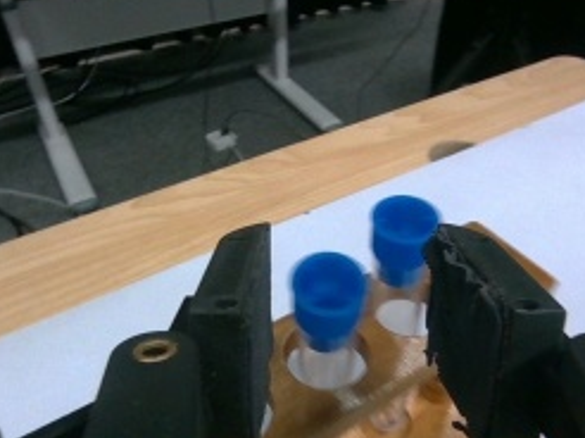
How wide should I open the fingers to get around the small blue-capped tube at [326, 363]?
12 millimeters
Can you estimate how far the small blue-capped tube at [326, 363] is from the blue cap at [326, 282]?
23 millimeters
